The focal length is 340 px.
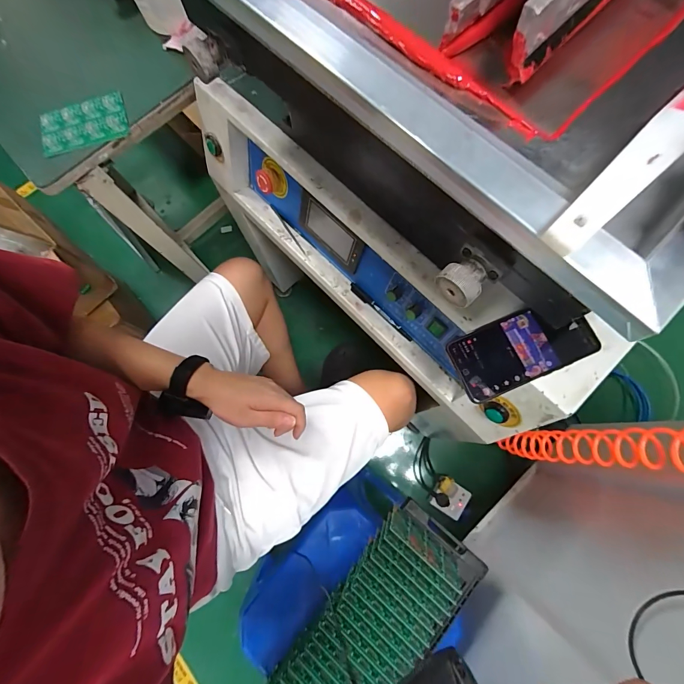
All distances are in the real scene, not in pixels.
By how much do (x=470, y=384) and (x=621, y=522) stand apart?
20.92 inches

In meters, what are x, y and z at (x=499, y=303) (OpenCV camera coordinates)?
(0.190, -0.046, 0.413)

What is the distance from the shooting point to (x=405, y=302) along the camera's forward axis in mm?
531

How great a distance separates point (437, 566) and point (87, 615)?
1.499 ft

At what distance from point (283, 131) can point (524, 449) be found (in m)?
0.885

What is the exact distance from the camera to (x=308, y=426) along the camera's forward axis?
0.556 metres

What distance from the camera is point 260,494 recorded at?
0.509m

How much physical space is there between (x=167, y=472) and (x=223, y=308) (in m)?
0.368

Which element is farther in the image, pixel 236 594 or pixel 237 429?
pixel 236 594

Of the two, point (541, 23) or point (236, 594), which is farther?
point (236, 594)

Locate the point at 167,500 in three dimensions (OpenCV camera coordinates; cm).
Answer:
(-17.4, 15.9, 34.3)

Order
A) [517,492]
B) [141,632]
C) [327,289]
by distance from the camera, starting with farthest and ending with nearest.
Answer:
[517,492] > [327,289] > [141,632]

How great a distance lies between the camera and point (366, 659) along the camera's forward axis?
0.469 metres

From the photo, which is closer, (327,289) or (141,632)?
(141,632)

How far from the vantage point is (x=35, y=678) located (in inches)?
6.39

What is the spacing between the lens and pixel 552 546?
2.323ft

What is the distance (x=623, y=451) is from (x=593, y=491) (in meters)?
0.213

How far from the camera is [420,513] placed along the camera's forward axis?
0.578 meters

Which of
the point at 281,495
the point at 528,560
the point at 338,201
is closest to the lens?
the point at 338,201

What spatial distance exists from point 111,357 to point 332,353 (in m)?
0.730

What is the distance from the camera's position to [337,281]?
1.945ft

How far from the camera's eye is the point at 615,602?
0.477m

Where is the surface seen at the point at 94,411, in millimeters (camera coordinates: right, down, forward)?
(-219, 61, 303)
